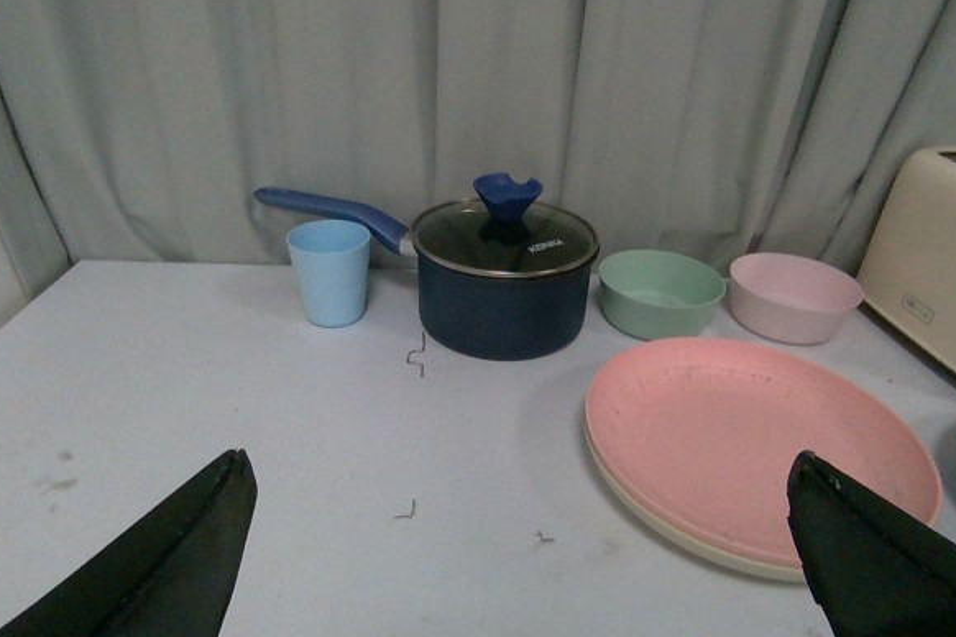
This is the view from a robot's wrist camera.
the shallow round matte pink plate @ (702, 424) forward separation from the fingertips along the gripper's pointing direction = 31.3 cm
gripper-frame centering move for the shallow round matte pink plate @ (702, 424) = Right by 18.5 cm; down by 25.0 cm
